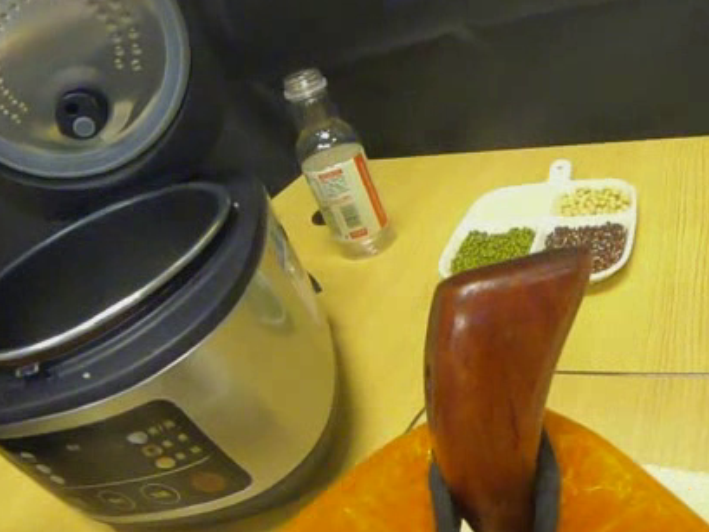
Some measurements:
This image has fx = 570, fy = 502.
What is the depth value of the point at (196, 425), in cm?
24.3
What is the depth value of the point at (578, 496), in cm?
10.0
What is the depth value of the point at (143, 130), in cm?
36.2
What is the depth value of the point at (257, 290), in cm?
28.0
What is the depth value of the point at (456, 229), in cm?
51.7
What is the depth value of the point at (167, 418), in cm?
23.3
